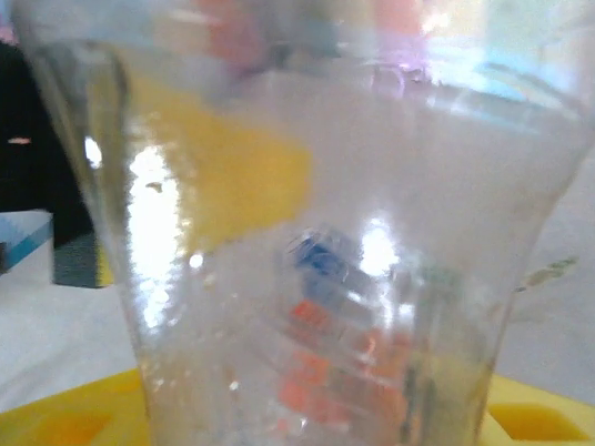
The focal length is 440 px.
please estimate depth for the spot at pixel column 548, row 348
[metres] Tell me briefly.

The spot at pixel column 548, row 348 sits about 0.365 metres away.

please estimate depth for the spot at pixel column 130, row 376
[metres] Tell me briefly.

The spot at pixel column 130, row 376 sits about 0.082 metres away.

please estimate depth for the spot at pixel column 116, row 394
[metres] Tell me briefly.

The spot at pixel column 116, row 394 sits about 0.074 metres away.

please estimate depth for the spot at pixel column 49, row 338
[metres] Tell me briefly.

The spot at pixel column 49, row 338 sits about 0.516 metres away.

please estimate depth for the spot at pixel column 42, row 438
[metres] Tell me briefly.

The spot at pixel column 42, row 438 sits about 0.066 metres away.

